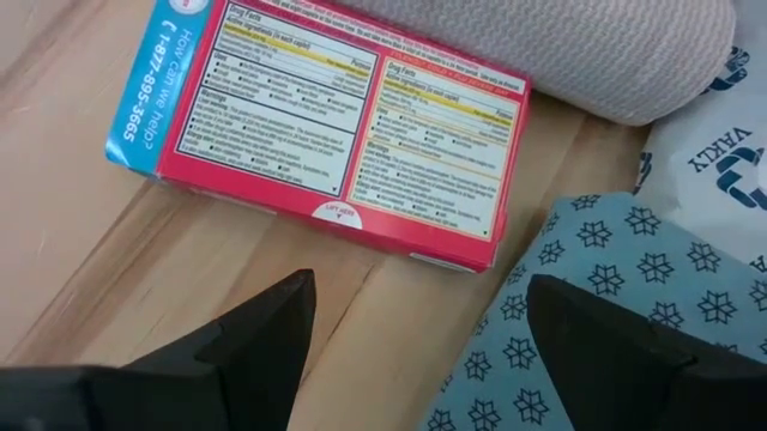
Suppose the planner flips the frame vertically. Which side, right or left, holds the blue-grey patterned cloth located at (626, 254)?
right
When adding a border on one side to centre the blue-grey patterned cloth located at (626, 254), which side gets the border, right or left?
right
